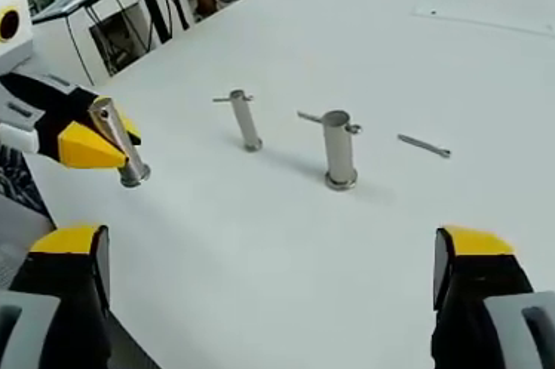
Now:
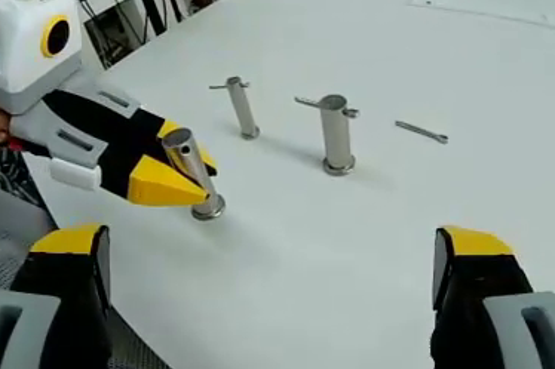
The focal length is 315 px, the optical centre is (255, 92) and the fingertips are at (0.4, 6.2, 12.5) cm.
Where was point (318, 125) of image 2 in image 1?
[321, 139]
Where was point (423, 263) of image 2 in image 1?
[424, 268]
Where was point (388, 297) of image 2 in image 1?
[388, 308]
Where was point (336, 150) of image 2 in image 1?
[338, 164]
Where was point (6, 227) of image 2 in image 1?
[8, 231]
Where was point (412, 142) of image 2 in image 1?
[415, 157]
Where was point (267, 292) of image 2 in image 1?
[266, 302]
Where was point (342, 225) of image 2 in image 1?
[343, 240]
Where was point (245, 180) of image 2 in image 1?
[248, 191]
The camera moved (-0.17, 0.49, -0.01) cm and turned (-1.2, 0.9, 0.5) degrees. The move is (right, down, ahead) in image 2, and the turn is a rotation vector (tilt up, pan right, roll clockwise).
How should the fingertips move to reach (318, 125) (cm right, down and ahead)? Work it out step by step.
In image 1: (321, 139)
Lens distortion: small
Without the rotation = (321, 139) rotated by (1.2, -0.9, -0.5) degrees = (316, 132)
Shift in y = 132 - 125 = 7 px, too small to triangulate
Depth by eye ≈ 29.3 cm
Right of the camera = (x - centre x) * depth / focal length = (318 - 255) * 29.3 / 315 = 5.9 cm
Down from the camera = (y - centre y) * depth / focal length = (125 - 92) * 29.3 / 315 = 3.1 cm
Offset = (right, down, depth) - fingertips = (5.9, 3.1, 29.3) - (0.4, 6.2, 12.5) = (5.5, -3.1, 16.8) cm
Between the fingers? no
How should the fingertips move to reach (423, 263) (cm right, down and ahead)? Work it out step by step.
In image 1: (424, 268)
Lens distortion: too large to triangulate
Depth by eye ≈ 15.6 cm
Right of the camera ≈ 10.5 cm
Down from the camera ≈ 10.7 cm
Offset = (right, down, depth) - fingertips = (10.5, 10.7, 15.6) - (0.4, 6.2, 12.5) = (10.1, 4.5, 3.1) cm
Between the fingers? no
